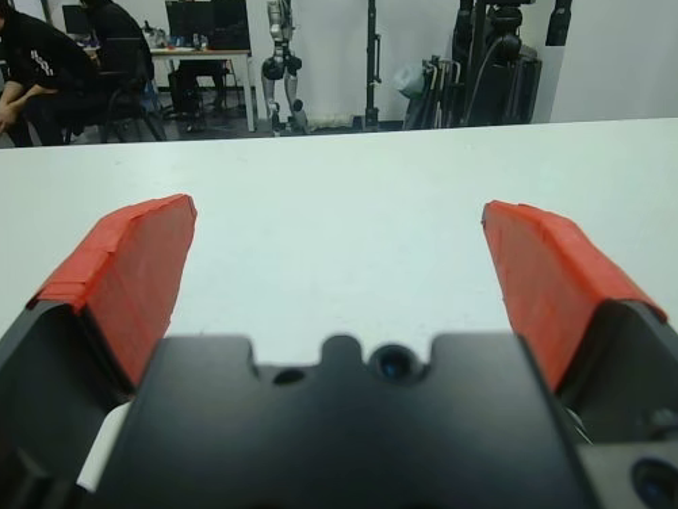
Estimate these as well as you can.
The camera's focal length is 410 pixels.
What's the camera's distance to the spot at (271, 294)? About 27.3 centimeters
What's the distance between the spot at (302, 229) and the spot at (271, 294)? About 10.4 centimeters
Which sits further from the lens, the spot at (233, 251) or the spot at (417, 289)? The spot at (233, 251)
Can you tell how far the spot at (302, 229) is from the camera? About 36.5 centimeters
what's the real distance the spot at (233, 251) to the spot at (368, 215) About 13.6 centimeters
